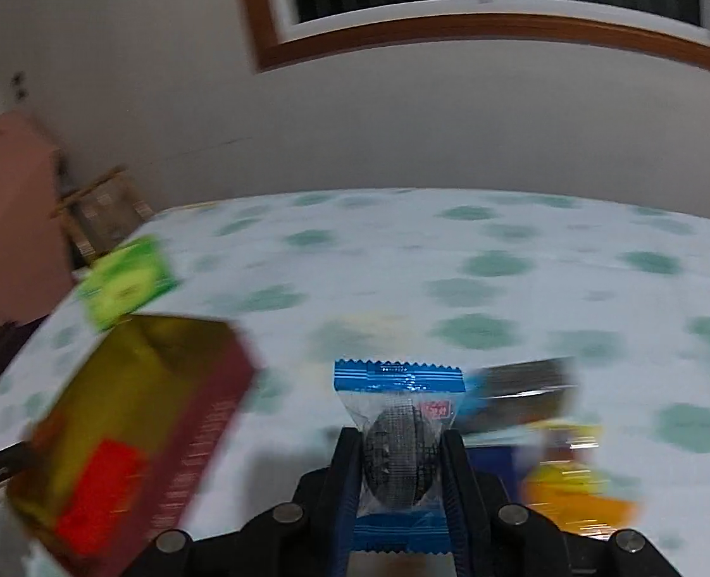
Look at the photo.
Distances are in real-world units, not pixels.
(1) need distance pixel x=283, y=50 to pixel x=100, y=148
Solution: 120.4 centimeters.
(2) Which sits in front relative to the camera, pixel x=283, y=50 or pixel x=622, y=223?
Solution: Pixel x=622, y=223.
(3) How much farther off is pixel x=685, y=343 than pixel x=336, y=541?
Solution: 17.2 centimeters.
(4) Tell me the distance between the camera and pixel x=100, y=148.
Solution: 162.1 centimeters.
(5) From where this photo was taken, how far away is pixel x=600, y=458?
Solution: 19.2 centimeters.
(6) what is distance of pixel x=186, y=150 to the camera
Solution: 145.7 centimeters.
(7) What is the Euclidean distance between pixel x=186, y=150 and pixel x=622, y=223?
Solution: 156.5 centimeters.
